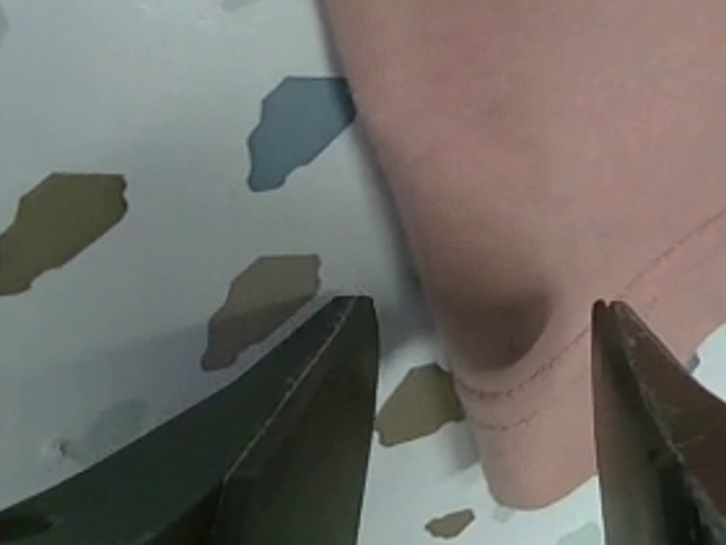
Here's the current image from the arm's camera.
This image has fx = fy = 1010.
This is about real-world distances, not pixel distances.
distance from pixel [514, 439] to pixel [719, 494] is roughly 0.095 meters
distance from pixel [475, 133] to pixel [649, 512] is roughly 0.076 meters
distance from pixel [499, 530] to pixel [480, 455] is roughly 0.028 meters
From the viewpoint of this photo, pixel [649, 512] is 0.078 meters away.
Measured from the camera, pixel [719, 494] is 0.077 meters away.
